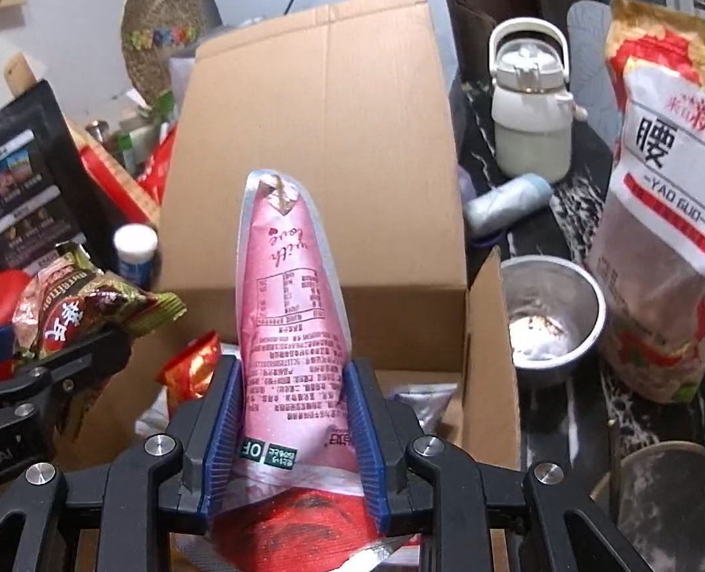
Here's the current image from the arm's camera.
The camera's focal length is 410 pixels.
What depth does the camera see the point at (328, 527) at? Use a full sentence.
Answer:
In this image, the depth of the point at (328, 527) is roughly 94 mm.
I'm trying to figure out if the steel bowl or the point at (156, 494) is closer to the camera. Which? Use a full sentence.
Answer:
From the camera's viewpoint, the closer of the steel bowl and the point at (156, 494) is the point at (156, 494).
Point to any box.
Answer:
(317, 154)
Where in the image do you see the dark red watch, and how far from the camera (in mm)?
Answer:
The camera can't see the dark red watch from here.
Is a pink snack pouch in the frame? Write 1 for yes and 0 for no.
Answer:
1
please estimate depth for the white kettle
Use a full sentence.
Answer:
The estimated depth of the white kettle from the camera is 374 mm.
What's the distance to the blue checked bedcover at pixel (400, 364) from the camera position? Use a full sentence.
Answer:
No blue checked bedcover in view, so I can't say.
